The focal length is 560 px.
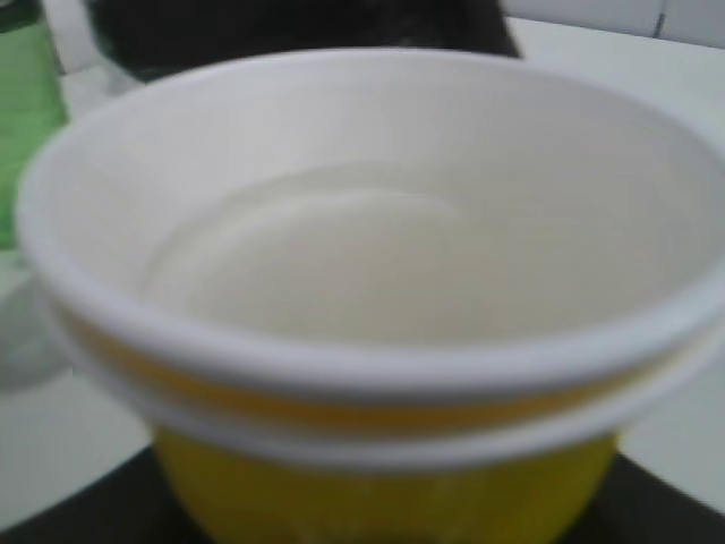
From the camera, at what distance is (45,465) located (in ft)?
0.547

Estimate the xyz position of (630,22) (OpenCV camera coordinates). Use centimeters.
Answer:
(25.7, -22.1, 53.9)

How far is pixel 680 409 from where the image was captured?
185 mm

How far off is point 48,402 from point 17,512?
3.8 cm

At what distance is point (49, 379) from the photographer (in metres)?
0.191

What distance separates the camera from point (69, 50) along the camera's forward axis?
17.64 inches

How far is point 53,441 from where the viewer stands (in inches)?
6.83

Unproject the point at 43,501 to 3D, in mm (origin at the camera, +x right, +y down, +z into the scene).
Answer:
(-90, 70, 158)

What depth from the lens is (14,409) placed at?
18.1 centimetres

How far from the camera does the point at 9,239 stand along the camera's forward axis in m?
0.243

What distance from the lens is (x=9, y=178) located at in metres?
0.244

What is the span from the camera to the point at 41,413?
181 mm

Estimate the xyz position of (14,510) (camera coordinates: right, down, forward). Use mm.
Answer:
(-97, 71, 155)
